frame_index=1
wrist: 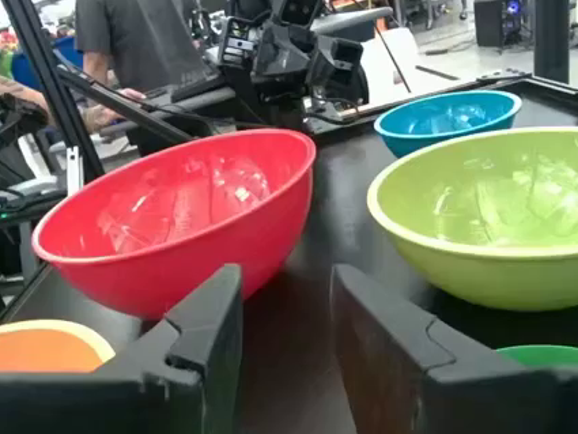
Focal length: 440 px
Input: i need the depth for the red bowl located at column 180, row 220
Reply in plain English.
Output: Estimated at 17.2 inches.
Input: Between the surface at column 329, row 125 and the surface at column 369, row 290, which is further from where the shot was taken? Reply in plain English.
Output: the surface at column 329, row 125
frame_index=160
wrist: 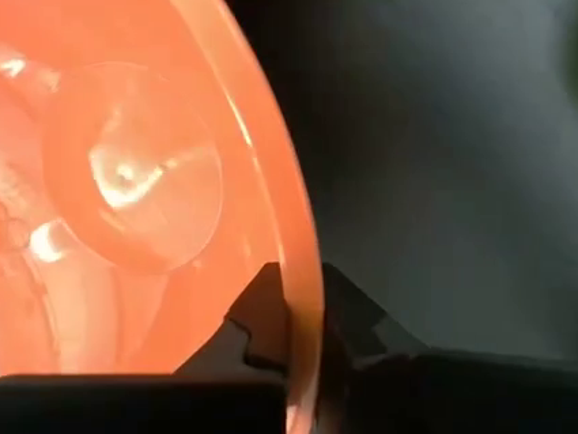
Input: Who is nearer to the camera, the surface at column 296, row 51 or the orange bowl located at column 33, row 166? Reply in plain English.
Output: The orange bowl located at column 33, row 166, by the look of it.
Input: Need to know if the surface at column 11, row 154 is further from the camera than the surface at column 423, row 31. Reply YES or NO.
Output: NO.
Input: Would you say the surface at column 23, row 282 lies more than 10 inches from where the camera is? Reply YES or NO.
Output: NO.
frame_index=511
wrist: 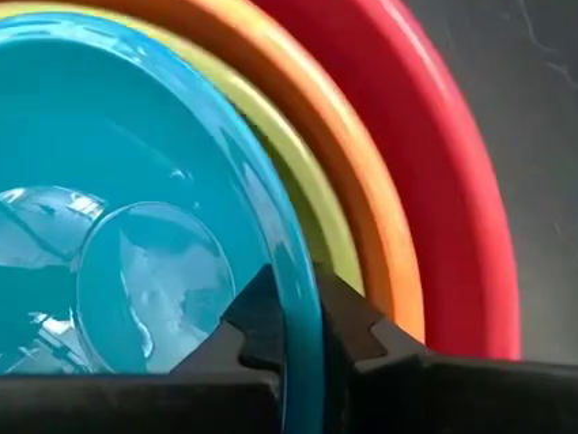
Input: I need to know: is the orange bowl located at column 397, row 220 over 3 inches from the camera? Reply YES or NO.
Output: YES.
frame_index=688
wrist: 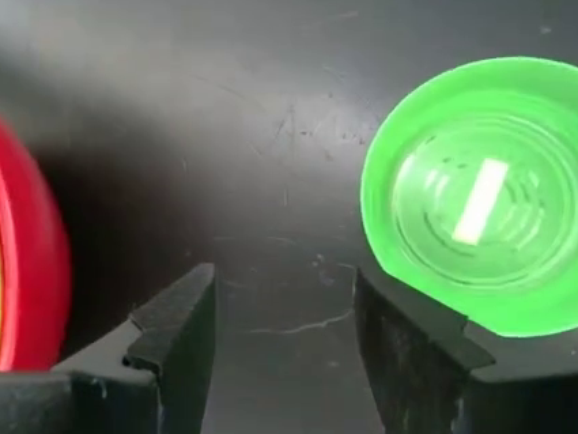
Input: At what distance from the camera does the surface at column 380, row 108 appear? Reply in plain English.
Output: That's 9.9 inches.
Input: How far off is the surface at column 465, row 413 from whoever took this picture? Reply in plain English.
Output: I'd estimate 2.6 inches.
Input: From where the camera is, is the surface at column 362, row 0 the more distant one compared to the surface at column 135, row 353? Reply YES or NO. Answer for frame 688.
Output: YES.
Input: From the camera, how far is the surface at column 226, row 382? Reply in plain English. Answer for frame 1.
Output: Its depth is about 3.1 inches.
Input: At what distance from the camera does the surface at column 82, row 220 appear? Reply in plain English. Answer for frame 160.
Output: Depth: 6.2 inches.
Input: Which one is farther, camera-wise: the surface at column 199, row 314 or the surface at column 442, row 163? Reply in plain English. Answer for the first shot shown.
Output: The more distant is the surface at column 442, row 163.
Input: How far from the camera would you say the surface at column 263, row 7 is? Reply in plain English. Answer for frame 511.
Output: Maybe 4.9 inches.
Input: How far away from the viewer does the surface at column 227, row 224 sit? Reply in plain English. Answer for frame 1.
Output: It's 11.1 inches away.
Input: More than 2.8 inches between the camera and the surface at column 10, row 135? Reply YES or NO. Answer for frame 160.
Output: YES.
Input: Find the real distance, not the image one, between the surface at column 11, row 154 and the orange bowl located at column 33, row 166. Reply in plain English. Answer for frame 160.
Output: Best guess: 0.4 inches.
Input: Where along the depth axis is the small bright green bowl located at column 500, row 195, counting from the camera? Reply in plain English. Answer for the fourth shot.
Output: The camera is 9.1 inches from the small bright green bowl located at column 500, row 195.
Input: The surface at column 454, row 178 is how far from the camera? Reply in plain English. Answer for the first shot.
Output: About 14.9 inches.
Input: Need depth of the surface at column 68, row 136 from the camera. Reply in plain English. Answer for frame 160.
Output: The depth is 5.9 inches.
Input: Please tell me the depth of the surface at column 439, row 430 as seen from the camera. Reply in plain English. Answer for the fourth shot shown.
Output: About 2.8 inches.
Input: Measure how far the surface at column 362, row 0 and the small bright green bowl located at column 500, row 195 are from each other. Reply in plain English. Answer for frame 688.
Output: About 5.3 inches.
